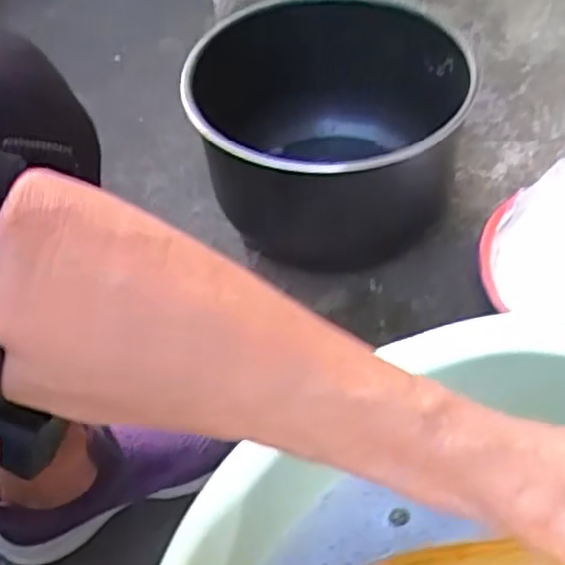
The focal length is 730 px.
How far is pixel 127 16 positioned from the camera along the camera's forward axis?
124.8 cm

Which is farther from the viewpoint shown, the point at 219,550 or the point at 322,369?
the point at 219,550

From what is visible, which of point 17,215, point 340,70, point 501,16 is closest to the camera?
point 17,215

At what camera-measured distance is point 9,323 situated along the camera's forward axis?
209 mm

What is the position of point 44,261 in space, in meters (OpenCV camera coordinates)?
(-0.069, -0.006, 0.214)

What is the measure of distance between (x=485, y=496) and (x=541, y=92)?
0.685 meters

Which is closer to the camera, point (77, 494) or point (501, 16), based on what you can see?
point (77, 494)

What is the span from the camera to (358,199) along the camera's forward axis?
0.586 meters

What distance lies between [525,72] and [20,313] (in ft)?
2.517

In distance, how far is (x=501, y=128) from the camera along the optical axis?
780 millimetres

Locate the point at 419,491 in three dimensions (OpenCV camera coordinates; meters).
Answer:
(0.044, 0.068, 0.232)

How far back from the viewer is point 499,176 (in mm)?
726

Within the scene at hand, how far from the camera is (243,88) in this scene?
0.754 m

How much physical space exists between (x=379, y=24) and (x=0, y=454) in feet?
1.790

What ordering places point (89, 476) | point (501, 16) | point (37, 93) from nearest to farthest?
1. point (37, 93)
2. point (89, 476)
3. point (501, 16)

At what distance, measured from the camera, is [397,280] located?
2.130 feet

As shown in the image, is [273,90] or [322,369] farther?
[273,90]

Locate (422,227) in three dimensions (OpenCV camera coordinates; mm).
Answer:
(134, -52, 705)

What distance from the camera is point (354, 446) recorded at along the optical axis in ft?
0.754

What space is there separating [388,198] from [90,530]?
37.7 cm

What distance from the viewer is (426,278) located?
64.0 cm

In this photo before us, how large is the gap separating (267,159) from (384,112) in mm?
242

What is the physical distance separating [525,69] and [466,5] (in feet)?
0.587
